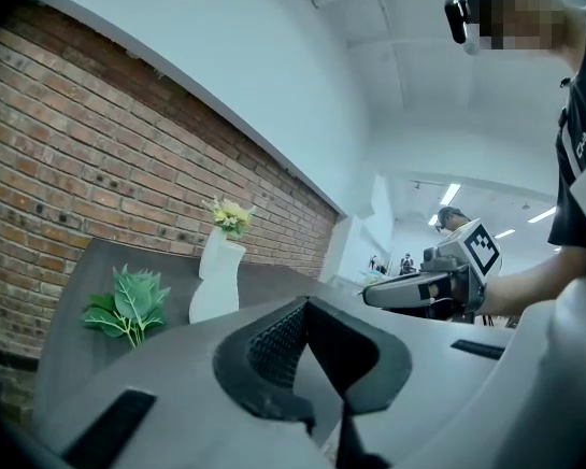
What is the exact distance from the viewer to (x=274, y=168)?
3.301ft

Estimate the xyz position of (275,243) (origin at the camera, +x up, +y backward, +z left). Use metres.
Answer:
(-0.068, -1.191, 0.126)

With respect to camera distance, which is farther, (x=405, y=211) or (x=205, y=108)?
(x=405, y=211)

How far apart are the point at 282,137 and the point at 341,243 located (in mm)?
1364

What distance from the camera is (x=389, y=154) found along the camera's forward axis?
1696 millimetres

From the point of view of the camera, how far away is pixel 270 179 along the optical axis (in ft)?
3.300

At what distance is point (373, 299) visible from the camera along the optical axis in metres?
0.159

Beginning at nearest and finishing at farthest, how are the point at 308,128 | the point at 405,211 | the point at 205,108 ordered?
1. the point at 205,108
2. the point at 308,128
3. the point at 405,211

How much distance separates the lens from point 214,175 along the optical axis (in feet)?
2.395

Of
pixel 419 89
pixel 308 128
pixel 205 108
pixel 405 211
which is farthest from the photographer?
pixel 405 211

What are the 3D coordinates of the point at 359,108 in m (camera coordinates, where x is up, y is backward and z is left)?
(1.535, -1.528, -0.793)

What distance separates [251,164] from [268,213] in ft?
1.109

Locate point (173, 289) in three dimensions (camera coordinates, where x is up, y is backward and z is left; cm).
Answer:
(-16.9, -42.2, 35.4)

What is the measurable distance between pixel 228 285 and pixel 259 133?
710 millimetres

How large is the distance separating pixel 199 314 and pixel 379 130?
2.632 metres

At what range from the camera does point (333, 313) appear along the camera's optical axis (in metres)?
0.087

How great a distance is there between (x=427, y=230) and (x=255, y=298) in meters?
5.893

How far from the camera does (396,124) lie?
169.2 cm

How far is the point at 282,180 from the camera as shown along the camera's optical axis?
42.80 inches

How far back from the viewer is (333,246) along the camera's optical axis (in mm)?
1873

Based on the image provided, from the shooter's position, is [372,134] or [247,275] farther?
[372,134]

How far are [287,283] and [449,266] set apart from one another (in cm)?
81.0

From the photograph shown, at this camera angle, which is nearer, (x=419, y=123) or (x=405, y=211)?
(x=419, y=123)
